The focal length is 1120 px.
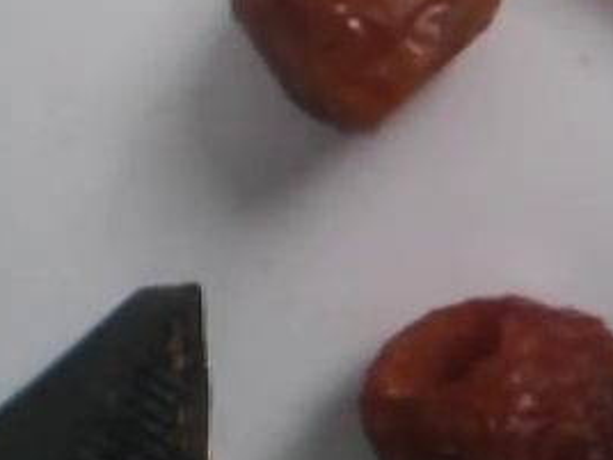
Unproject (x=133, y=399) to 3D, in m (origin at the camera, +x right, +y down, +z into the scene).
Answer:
(-0.014, 0.014, 0.100)

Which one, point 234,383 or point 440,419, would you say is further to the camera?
point 234,383

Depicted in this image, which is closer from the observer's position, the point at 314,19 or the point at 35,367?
the point at 314,19

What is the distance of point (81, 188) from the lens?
129 millimetres

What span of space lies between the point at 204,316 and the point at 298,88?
3.3cm

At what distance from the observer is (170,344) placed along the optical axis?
0.11m

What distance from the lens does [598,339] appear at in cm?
11.6

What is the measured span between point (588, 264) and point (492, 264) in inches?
0.43

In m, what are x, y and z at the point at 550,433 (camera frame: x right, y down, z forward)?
(0.023, 0.019, 0.109)

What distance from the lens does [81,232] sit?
131mm

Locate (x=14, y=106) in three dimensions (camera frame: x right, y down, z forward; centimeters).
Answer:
(-3.2, -1.4, 12.8)

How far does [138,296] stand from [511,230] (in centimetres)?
4.1

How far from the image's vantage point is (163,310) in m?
0.11

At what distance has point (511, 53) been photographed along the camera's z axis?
0.397ft

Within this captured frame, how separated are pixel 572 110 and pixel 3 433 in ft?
0.22

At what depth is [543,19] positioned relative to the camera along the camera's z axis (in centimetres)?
12.0

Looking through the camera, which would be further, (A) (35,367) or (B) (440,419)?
(A) (35,367)

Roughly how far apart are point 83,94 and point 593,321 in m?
0.06

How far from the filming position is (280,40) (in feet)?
0.35

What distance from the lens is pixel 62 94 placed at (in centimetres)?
12.7

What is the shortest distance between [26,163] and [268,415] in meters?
0.04
